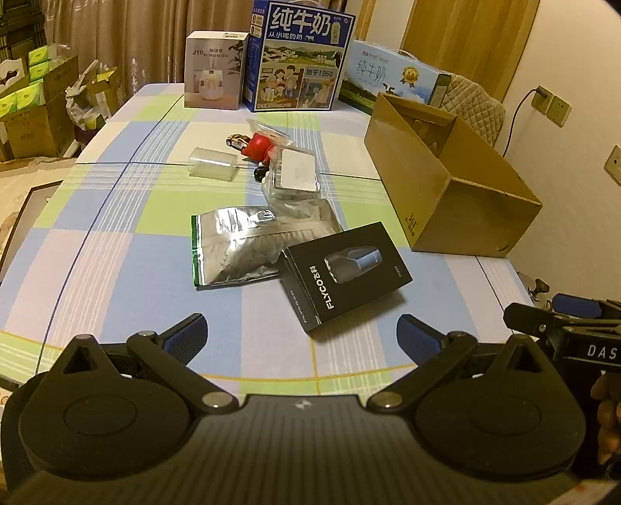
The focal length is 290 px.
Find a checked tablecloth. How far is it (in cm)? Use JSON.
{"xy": [116, 241], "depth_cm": 31.5}
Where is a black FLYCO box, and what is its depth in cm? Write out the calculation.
Pixel: (345, 274)
Endpoints: (325, 236), (358, 306)
Size in the image = √((358 - 325)² + (306 - 236)²) = 77 px
Real size ≈ 7.7 cm
Distance from the camera = focal length × real size / size in the image = 290 × 7.7 / 77 = 29.0 cm
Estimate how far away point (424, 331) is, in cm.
10.4
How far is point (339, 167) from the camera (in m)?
0.528
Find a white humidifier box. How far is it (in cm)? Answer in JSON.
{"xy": [215, 74], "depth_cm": 55.5}
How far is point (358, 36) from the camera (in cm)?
99.0
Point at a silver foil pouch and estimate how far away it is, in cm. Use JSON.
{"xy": [236, 246], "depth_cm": 30.2}
